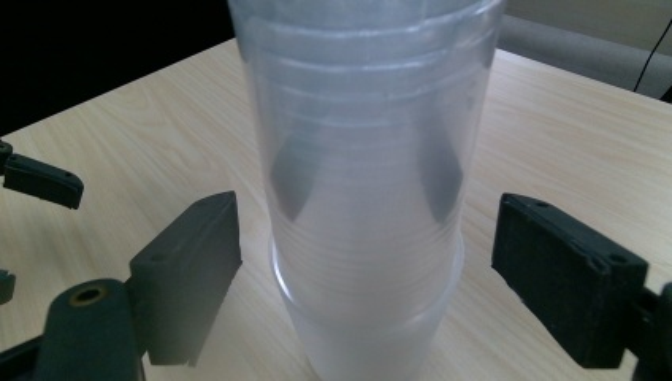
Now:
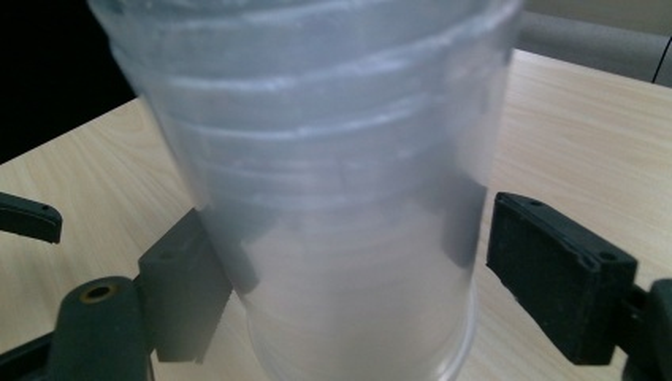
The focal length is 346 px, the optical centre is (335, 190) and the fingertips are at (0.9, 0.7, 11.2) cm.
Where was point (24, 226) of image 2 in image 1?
[46, 190]
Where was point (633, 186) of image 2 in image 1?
[602, 179]
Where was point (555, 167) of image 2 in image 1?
[535, 160]
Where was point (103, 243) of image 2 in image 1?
[113, 212]
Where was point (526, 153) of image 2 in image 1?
[510, 146]
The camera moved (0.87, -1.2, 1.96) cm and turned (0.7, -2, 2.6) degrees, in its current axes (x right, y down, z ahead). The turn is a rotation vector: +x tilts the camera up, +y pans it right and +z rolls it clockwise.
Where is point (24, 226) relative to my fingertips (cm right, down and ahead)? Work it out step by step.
In image 1: (46, 190)
Lens distortion: small
With the camera's turn undone = (46, 190) rotated by (-0.7, 2, -2.6) degrees = (66, 207)
Shift in x = 66 - 24 = 42 px
Pixels from centre = 66 - 335 = -269 px
Depth = (focal length × move right - pixels from centre × move ahead) / shift = (346 × 0.87 - (-269) × 1.96) / 42 = (301.02 - (-527.24)) / 42 = 828.26 / 42 = 19.7 cm
Right of the camera ≈ -17.9 cm
Down from the camera ≈ 2.1 cm
Offset = (right, down, depth) - fingertips = (-17.9, 2.1, 19.7) - (0.9, 0.7, 11.2) = (-18.8, 1.4, 8.5) cm
Between the fingers? no
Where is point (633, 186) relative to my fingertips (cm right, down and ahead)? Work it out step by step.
In image 1: (602, 179)
Lens distortion: small
With the camera's turn undone = (602, 179) rotated by (-0.7, 2, -2.6) degrees = (621, 170)
Shift in y = 170 - 186 = -16 px
Pixels from centre = 170 - 190 = -20 px
Depth = (focal length × move down - pixels from centre × move ahead) / shift = (346 × (-1.2) - (-20) × 1.96) / (-16) = (-415.2 - (-39.2)) / (-16) = -376 / (-16) = 23.5 cm
Right of the camera ≈ 20.5 cm
Down from the camera ≈ -0.2 cm
Offset = (right, down, depth) - fingertips = (20.5, -0.2, 23.5) - (0.9, 0.7, 11.2) = (19.6, -0.9, 12.3) cm
Between the fingers? no
